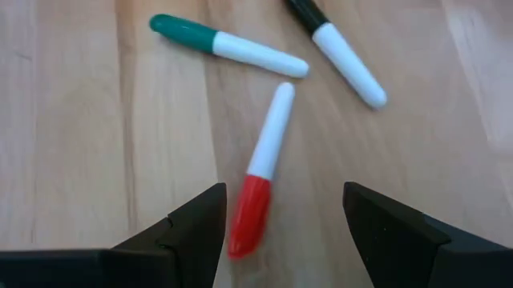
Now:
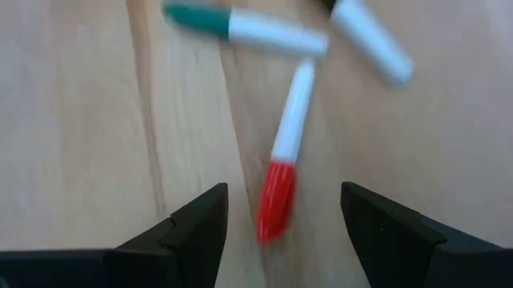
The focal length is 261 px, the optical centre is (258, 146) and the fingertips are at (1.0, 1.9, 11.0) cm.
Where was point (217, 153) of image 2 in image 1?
[194, 163]
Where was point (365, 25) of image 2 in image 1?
[344, 50]
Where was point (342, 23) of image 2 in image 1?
[323, 45]
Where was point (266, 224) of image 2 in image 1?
[238, 241]
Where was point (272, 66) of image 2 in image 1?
[254, 81]
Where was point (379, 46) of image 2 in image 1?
[358, 72]
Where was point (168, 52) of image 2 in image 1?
[153, 62]
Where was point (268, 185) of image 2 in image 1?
[242, 199]
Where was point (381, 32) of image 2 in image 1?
[359, 58]
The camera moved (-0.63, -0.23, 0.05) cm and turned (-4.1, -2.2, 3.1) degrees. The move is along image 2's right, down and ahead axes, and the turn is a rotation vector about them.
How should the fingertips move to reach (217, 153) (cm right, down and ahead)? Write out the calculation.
Match in image 1: (194, 163)
Lens distortion: small
With the camera's turn undone = (194, 163) rotated by (4.1, 2.2, -3.1) degrees = (205, 147)
Disparity in x = 205 - 217 = -12 px
Pixels from centre = 205 - 258 = -53 px
Depth = (focal length * move right - pixels from centre * move ahead) / disparity = (261 * (-0.63) - (-53) * 0.05) / (-12) = (-164.43 - (-2.65)) / (-12) = -161.78 / (-12) = 13.5 cm
Right of the camera = (x - centre x) * depth / focal length = (217 - 258) * 13.5 / 261 = -2.1 cm
Down from the camera = (y - centre y) * depth / focal length = (153 - 146) * 13.5 / 261 = 0.4 cm
From the fingertips = (right, down, depth) - fingertips = (-2.1, 0.4, 13.5) - (1.0, 1.9, 11.0) = (-3.1, -1.5, 2.5) cm
If I closed now, would that point be between the fingertips? no
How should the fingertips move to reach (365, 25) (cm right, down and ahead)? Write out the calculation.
Match in image 1: (344, 50)
Lens distortion: small
With the camera's turn undone = (344, 50) rotated by (4.1, 2.2, -3.1) degrees = (352, 22)
Disparity in x = 352 - 365 = -13 px
Pixels from centre = 352 - 258 = 94 px
Depth = (focal length * move right - pixels from centre * move ahead) / disparity = (261 * (-0.63) - 94 * 0.05) / (-13) = (-164.43 - 4.7) / (-13) = -169.13 / (-13) = 13.0 cm
Right of the camera = (x - centre x) * depth / focal length = (365 - 258) * 13.0 / 261 = 5.3 cm
Down from the camera = (y - centre y) * depth / focal length = (25 - 146) * 13.0 / 261 = -6.0 cm
From the fingertips = (right, down, depth) - fingertips = (5.3, -6.0, 13.0) - (1.0, 1.9, 11.0) = (4.3, -7.9, 2.0) cm
If I closed now, would that point be between the fingertips? no
